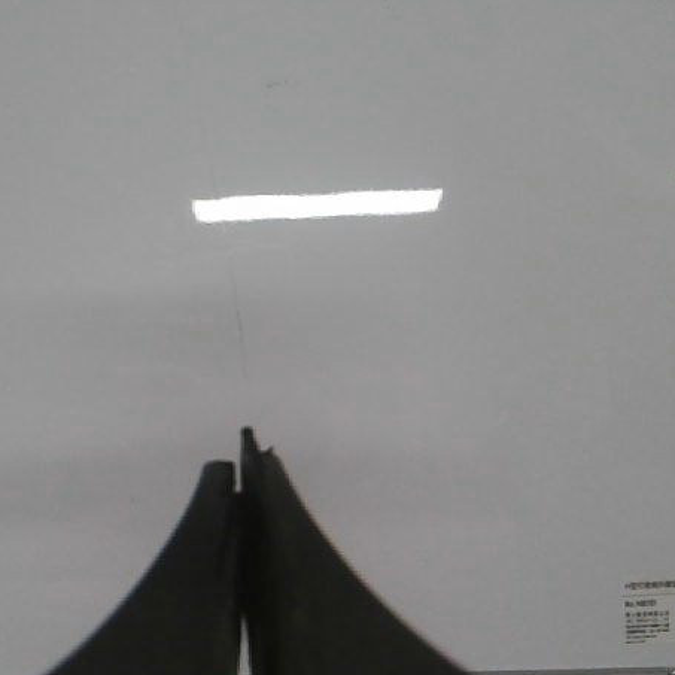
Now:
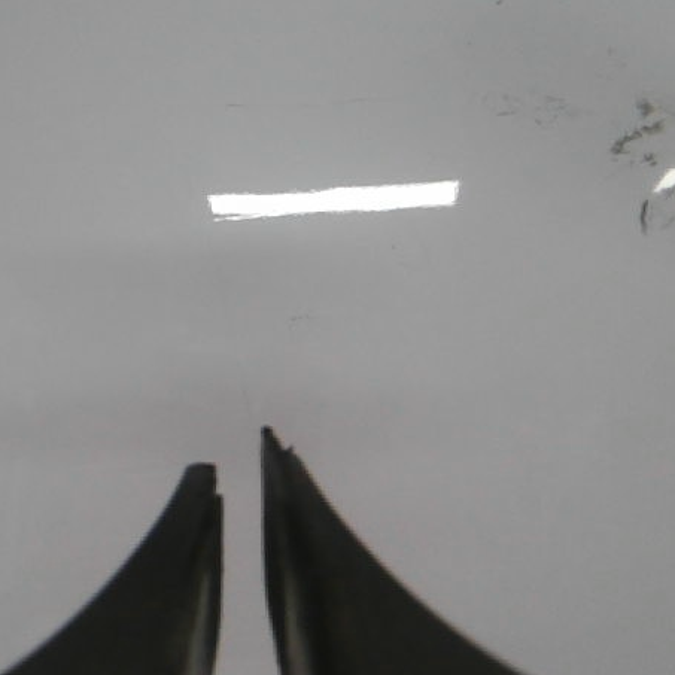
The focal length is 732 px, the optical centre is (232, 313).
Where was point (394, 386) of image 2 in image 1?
[385, 168]
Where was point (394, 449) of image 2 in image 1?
[385, 242]
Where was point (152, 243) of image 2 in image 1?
[104, 3]
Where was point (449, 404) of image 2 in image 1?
[449, 188]
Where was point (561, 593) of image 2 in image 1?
[580, 410]
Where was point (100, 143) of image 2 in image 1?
out of view
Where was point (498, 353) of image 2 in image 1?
[506, 127]
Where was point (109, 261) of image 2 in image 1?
[53, 25]
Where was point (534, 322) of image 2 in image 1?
[547, 89]
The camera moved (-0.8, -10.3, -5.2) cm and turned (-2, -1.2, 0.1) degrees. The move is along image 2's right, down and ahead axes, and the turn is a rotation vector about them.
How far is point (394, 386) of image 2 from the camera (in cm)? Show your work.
Same point in image 1: (385, 168)
Lens distortion: small
With the camera's turn undone = (385, 168) rotated by (2, 1.2, -0.1) degrees = (402, 140)
Shift in y = 140 - 386 = -246 px
Pixels from centre = 140 - 313 = -173 px
Depth = (focal length * move down - pixels from centre * move ahead) / shift = (732 * (-10.3) - (-173) * (-5.2)) / (-246) = (-7539.6 - 899.6) / (-246) = -8439.2 / (-246) = 34.3 cm
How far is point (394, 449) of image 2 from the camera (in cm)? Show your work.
Same point in image 1: (385, 242)
Lens distortion: small
With the camera's turn undone = (385, 242) rotated by (2, 1.2, -0.1) degrees = (402, 215)
Shift in y = 215 - 449 = -234 px
Pixels from centre = 215 - 313 = -98 px
Depth = (focal length * move down - pixels from centre * move ahead) / shift = (732 * (-10.3) - (-98) * (-5.2)) / (-234) = (-7539.6 - 509.6) / (-234) = -8049.2 / (-234) = 34.4 cm
